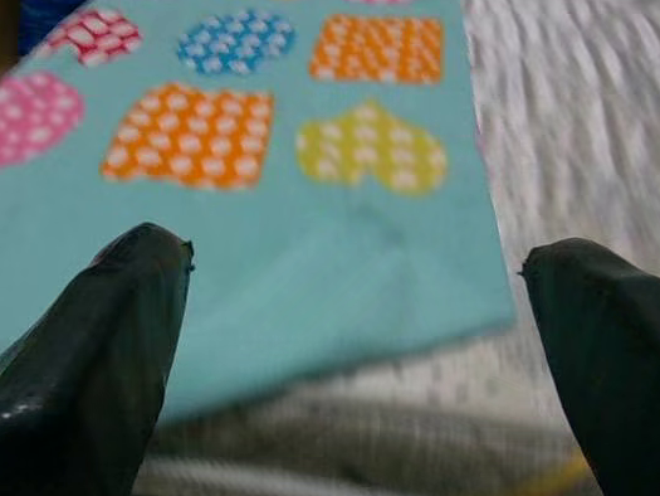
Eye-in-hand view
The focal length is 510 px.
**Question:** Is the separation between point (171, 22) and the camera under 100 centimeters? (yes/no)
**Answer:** yes

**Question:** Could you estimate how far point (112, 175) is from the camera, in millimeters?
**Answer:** About 405 millimeters from the camera.

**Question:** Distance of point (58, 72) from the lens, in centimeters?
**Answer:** Maybe 50.7 centimeters.

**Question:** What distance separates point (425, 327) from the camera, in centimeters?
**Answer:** It's 31.1 centimeters away.

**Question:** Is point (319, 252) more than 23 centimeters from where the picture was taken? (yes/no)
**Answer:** yes

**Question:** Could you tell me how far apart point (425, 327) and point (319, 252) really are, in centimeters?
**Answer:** Around 8.8 centimeters.

